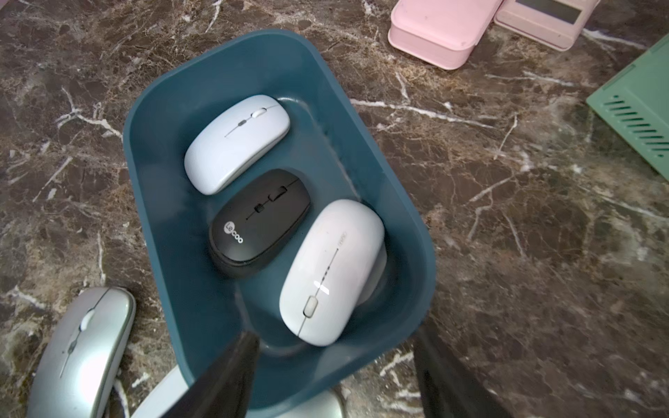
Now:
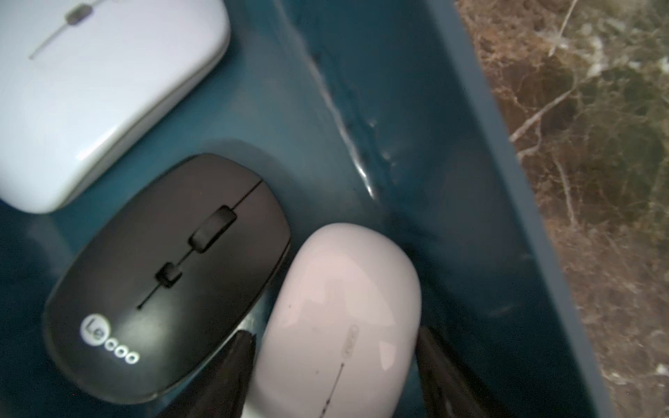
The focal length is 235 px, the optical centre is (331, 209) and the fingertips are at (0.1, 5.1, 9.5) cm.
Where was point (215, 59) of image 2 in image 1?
[283, 134]
